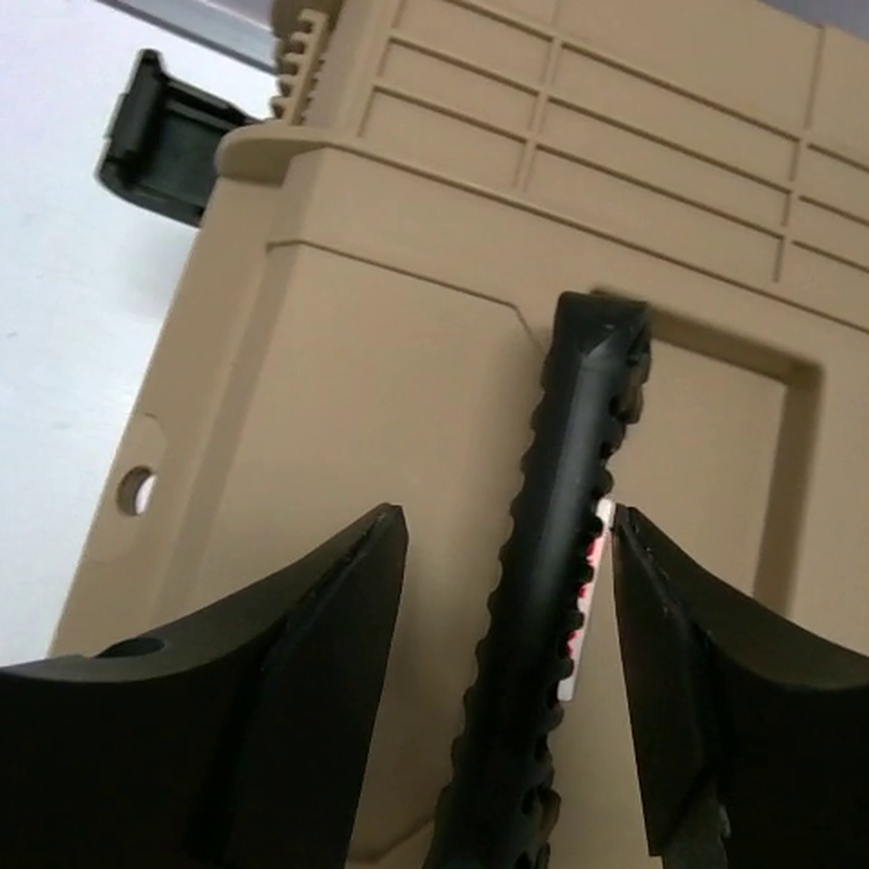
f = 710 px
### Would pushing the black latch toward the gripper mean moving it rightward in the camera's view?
yes

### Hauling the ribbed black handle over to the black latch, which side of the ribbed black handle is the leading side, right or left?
left

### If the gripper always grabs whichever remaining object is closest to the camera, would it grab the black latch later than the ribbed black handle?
yes

